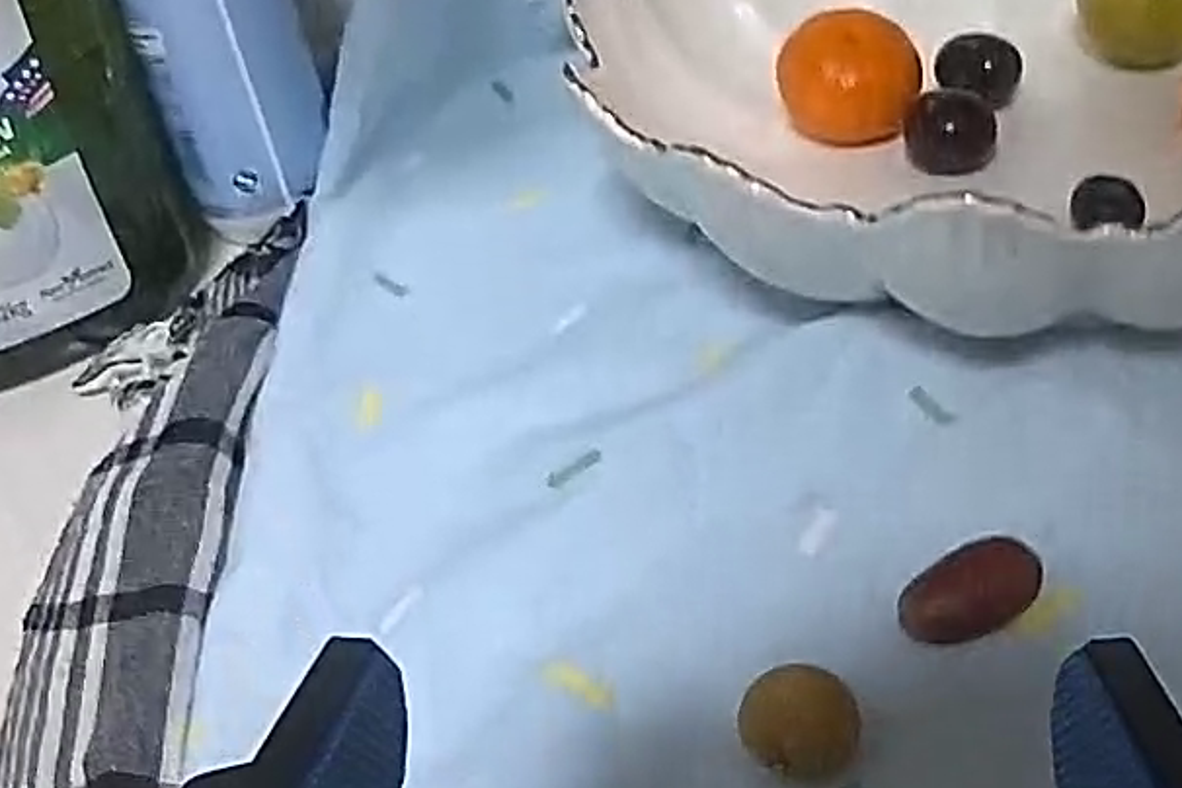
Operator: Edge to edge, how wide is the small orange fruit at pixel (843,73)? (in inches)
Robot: 1.8 inches
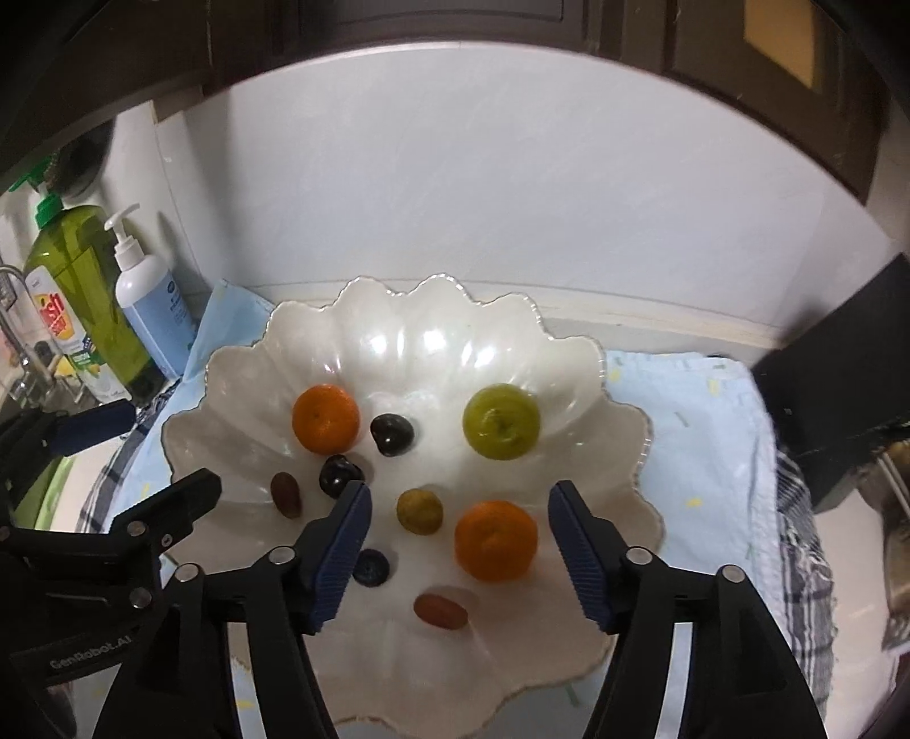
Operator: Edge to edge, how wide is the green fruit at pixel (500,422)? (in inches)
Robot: 1.8 inches
